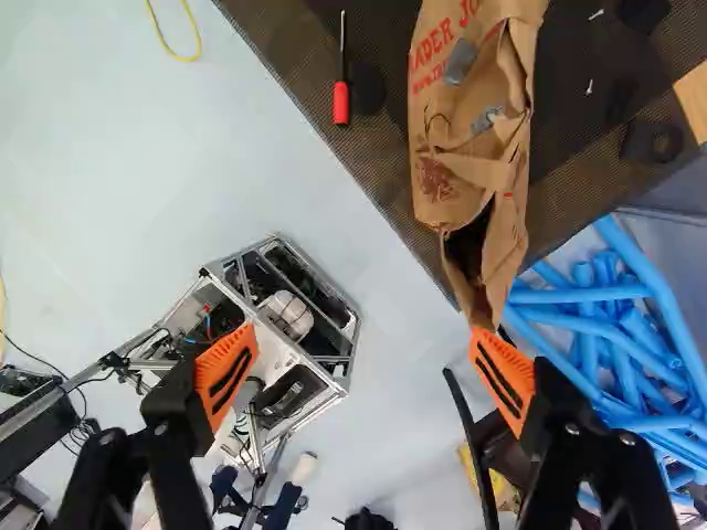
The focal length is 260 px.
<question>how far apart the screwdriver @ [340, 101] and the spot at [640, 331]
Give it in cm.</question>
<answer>140.3</answer>
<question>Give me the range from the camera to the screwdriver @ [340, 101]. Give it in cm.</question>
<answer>44.7</answer>
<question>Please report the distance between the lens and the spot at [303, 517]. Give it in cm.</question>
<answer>193.1</answer>
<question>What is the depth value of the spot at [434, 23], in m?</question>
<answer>0.337</answer>
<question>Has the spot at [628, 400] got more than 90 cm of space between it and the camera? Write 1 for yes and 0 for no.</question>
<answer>1</answer>
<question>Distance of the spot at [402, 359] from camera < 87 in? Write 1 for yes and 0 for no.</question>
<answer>1</answer>
